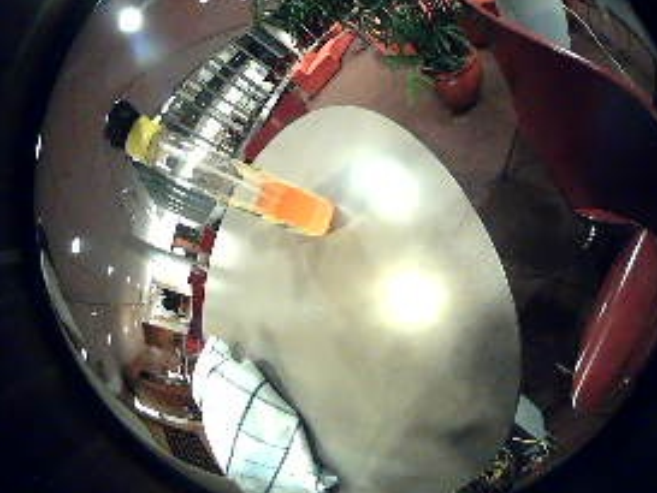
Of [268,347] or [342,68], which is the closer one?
[268,347]

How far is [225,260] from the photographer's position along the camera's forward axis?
1.731ft

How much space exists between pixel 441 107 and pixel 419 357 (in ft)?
4.890

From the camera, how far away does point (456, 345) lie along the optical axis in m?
0.082

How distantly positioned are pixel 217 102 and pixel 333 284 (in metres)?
5.979

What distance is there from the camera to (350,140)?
19.0 centimetres

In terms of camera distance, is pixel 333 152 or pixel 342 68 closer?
pixel 333 152

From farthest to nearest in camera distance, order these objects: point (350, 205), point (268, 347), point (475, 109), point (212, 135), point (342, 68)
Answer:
point (212, 135), point (342, 68), point (475, 109), point (268, 347), point (350, 205)

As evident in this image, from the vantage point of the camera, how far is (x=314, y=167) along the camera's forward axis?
0.790ft

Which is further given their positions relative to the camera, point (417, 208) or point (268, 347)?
point (268, 347)

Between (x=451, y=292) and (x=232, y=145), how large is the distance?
5.389m

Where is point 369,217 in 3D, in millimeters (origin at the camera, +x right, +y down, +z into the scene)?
(34, -23, 146)

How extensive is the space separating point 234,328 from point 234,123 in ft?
17.554

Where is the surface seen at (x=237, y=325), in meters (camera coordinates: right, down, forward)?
(-0.180, 0.160, 0.341)

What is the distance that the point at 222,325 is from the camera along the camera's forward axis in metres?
0.435

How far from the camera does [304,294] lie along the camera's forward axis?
19.3 cm

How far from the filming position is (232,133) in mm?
3939

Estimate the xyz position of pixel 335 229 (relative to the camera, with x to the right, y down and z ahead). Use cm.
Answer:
(0.7, -1.6, 17.6)

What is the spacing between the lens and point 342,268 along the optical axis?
0.159 m

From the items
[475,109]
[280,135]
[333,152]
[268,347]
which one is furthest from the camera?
[475,109]

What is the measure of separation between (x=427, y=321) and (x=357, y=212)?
0.103m

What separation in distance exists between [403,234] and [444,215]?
31 mm

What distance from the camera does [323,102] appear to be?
250.1cm
